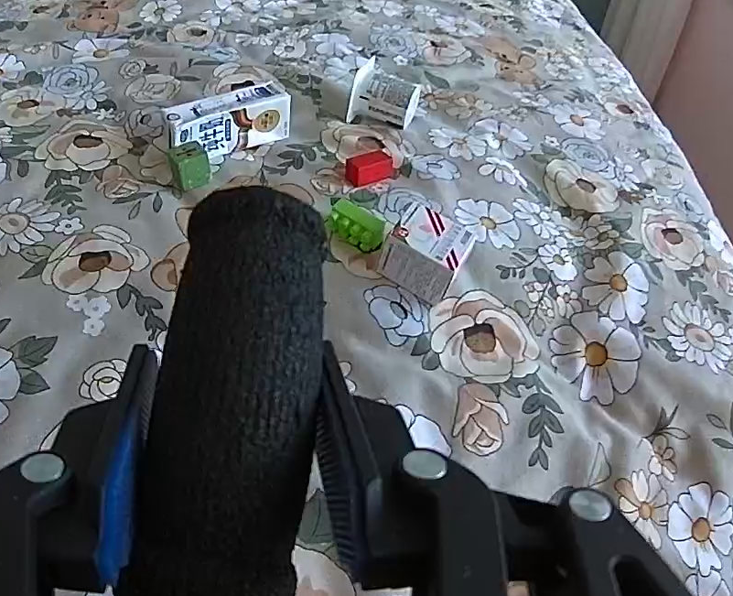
Quick sanity check: the milk carton seen at (x=231, y=124) more than 20 centimetres out from the camera?
yep
Order the red block seen at (x=370, y=167) and the small medicine box seen at (x=424, y=250) by distance to the camera: which is closest?
small medicine box
What's the range from the camera to the black knitted roll seen at (x=236, y=406), in cm? Leave out the unit.
9
What's the camera-distance offset of the white labelled packet seen at (x=382, y=96) beyond the spot at pixel (x=666, y=527), in cm? Leave out the unit.
21
What's the z-distance of the spot at pixel (x=490, y=277) from the camera, in cm? Leave out the unit.
45
